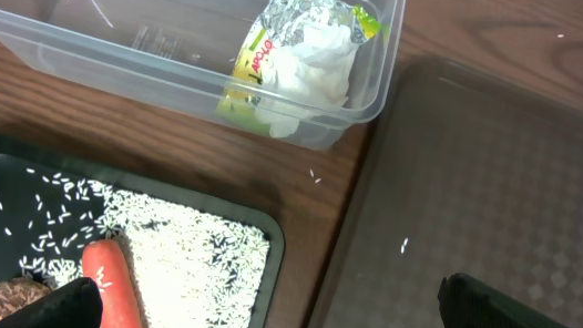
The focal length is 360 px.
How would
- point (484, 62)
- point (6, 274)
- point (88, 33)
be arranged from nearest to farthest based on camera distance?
point (6, 274)
point (88, 33)
point (484, 62)

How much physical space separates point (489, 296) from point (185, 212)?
25.0cm

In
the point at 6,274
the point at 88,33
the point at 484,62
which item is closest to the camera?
the point at 6,274

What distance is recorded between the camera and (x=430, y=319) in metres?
0.30

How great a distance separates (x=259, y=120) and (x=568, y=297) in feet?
1.00

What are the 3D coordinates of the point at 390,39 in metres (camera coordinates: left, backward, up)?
(-0.069, -0.257, 0.087)

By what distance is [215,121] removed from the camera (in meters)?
0.32

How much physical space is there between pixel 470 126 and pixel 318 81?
17.3 cm

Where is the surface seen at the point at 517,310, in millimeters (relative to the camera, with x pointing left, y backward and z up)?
(-45, -73, -29)

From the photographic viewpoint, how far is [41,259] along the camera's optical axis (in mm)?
268

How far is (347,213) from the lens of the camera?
12.35 inches

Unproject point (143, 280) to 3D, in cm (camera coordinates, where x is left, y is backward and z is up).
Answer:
(11.6, -27.4, -9.2)

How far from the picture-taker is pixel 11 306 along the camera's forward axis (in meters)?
0.24

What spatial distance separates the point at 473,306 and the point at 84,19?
0.39m

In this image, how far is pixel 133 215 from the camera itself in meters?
0.29

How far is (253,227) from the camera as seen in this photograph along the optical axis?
0.977ft

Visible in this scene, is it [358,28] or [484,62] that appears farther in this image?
[484,62]

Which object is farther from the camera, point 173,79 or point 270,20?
point 270,20

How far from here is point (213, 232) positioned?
292mm

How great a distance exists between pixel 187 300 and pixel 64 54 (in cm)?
21.1

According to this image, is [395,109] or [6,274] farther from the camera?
[395,109]

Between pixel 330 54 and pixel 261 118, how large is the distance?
73 mm

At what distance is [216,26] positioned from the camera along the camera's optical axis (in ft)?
1.15
